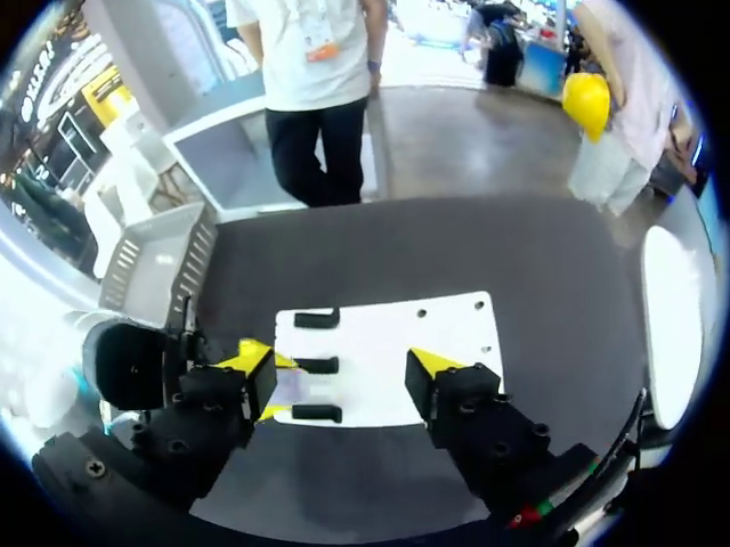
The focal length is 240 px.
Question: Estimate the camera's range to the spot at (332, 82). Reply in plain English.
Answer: In this image, the depth of the spot at (332, 82) is roughly 55 cm.

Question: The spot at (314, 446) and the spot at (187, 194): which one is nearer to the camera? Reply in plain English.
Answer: For the spot at (314, 446) versus the spot at (187, 194), closer to the camera is the spot at (314, 446).

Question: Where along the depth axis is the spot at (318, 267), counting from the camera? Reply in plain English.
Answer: In camera coordinates, the spot at (318, 267) has a depth of 36 cm.

